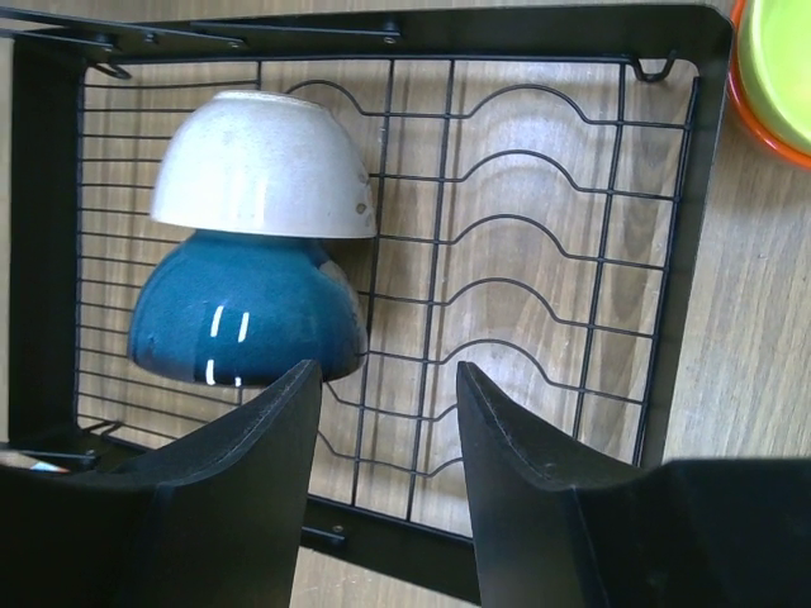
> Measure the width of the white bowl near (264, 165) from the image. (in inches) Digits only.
3.8
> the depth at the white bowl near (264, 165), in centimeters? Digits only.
21.6
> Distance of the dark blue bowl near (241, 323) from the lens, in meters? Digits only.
0.219
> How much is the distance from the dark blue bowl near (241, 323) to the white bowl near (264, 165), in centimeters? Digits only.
7.0
